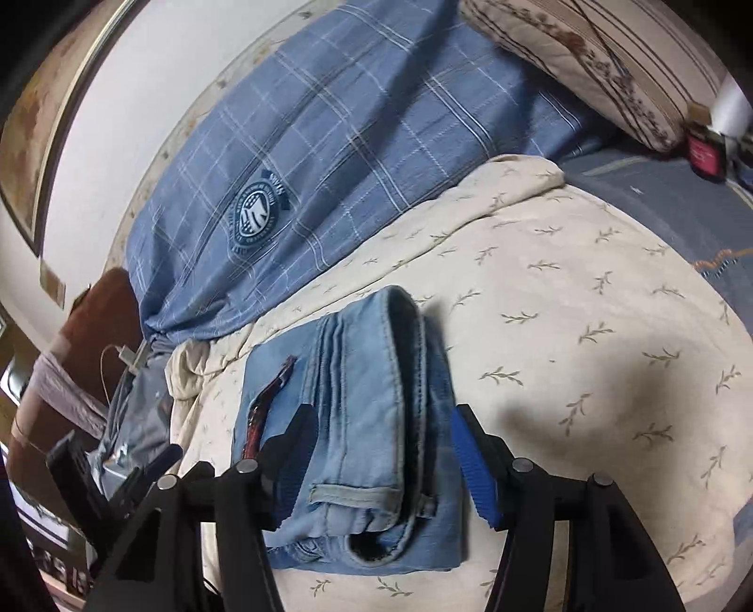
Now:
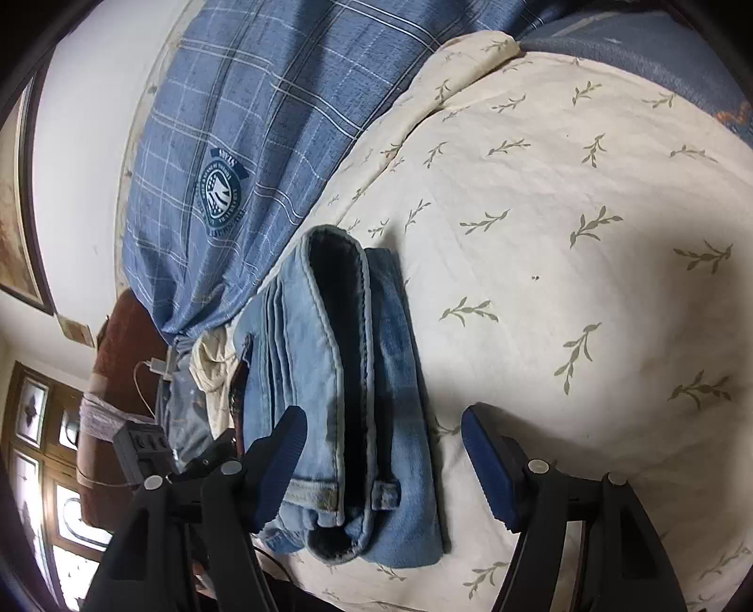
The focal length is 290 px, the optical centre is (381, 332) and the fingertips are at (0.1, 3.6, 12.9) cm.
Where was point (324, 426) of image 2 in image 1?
[383, 446]
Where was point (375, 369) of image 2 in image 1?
[427, 407]
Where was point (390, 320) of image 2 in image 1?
[438, 374]
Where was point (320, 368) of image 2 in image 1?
[381, 400]
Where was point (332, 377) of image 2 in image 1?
[393, 409]
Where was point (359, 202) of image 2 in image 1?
[399, 271]
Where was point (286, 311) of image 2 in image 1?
[347, 347]
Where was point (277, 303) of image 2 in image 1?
[337, 338]
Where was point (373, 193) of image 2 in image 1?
[417, 269]
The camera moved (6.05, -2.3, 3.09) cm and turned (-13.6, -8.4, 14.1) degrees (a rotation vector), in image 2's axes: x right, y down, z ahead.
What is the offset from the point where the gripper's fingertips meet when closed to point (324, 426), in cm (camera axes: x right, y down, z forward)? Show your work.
Same point in image 1: (383, 446)
Lens distortion: small
Corrected for the turn = (383, 446) rotated by (13.6, 8.4, -14.1) degrees = (443, 365)
Parallax in x = 443 - 324 = 119 px
Pixels from centre = 443 - 381 = 62 px
Depth = (focal length × move right - pixels from centre × move ahead) / parallax = (290 × 6.05 - 62 × 3.09) / 119 = (1754.5 - 191.58) / 119 = 1562.92 / 119 = 13.1 cm
Right of the camera ≈ -2.7 cm
Down from the camera ≈ 4.5 cm
From the fingertips = (right, down, depth) - fingertips = (-2.7, 4.5, 13.1) - (0.1, 3.6, 12.9) = (-2.8, 0.9, 0.2) cm
Is that point where the fingertips would close? maybe
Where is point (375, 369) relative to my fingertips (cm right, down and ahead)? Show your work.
Same point in image 1: (427, 407)
Lens distortion: small
Corrected for the turn = (427, 407) rotated by (13.6, 8.4, -14.1) degrees = (479, 320)
Parallax in x = 479 - 375 = 104 px
Pixels from centre = 479 - 381 = 98 px
Depth = (focal length × move right - pixels from centre × move ahead) / parallax = (290 × 6.05 - 98 × 3.09) / 104 = (1754.5 - 302.82) / 104 = 1451.68 / 104 = 14.0 cm
Right of the camera = (x - centre x) × depth / focal length = (375 - 381) × 14.0 / 290 = -0.3 cm
Down from the camera = (y - centre y) × depth / focal length = (369 - 332) × 14.0 / 290 = 1.8 cm
From the fingertips = (right, down, depth) - fingertips = (-0.3, 1.8, 14.0) - (0.1, 3.6, 12.9) = (-0.4, -1.8, 1.1) cm
Is that point where the fingertips would close? maybe
